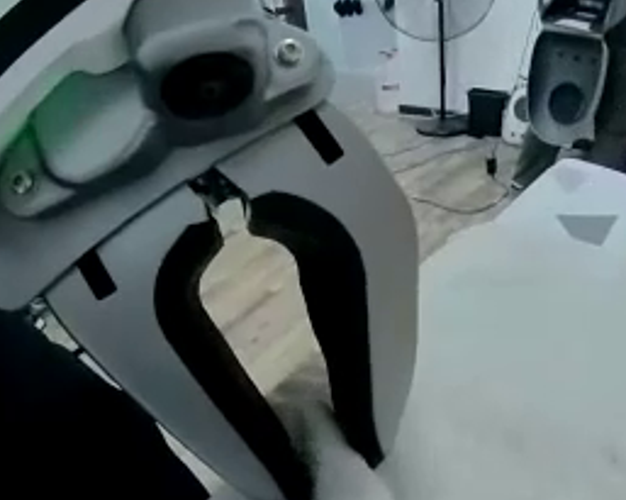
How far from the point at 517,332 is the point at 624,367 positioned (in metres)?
0.058

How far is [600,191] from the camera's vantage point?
0.274 m

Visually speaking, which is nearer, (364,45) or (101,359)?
(101,359)

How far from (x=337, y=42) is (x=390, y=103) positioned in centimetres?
105.9

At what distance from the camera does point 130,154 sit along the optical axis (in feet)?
0.347

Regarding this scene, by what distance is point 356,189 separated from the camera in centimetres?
12.3

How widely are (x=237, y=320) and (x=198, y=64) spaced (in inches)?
53.96

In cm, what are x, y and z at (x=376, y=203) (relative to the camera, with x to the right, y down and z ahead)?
(2.0, -1.6, 12.3)

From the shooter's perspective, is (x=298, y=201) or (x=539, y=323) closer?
(x=298, y=201)

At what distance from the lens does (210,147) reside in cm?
12.1

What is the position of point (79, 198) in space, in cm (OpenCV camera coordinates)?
(-7.0, -1.8, 11.0)

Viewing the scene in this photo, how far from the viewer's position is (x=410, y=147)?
2554mm

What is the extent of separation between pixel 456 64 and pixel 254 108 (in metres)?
3.062

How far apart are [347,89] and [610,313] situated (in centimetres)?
402.9

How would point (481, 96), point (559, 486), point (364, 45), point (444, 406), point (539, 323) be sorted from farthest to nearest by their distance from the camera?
1. point (364, 45)
2. point (481, 96)
3. point (539, 323)
4. point (444, 406)
5. point (559, 486)

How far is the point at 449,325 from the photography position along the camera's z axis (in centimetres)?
18.1

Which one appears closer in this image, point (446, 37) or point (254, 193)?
point (254, 193)

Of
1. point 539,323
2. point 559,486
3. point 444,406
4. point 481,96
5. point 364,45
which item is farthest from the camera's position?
point 364,45

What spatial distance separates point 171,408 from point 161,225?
0.057 metres

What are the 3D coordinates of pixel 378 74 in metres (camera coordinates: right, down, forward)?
(0.525, -1.585, 3.327)

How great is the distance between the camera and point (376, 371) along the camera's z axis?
0.117 meters

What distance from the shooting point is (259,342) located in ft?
4.195

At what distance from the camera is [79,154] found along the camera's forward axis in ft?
0.335
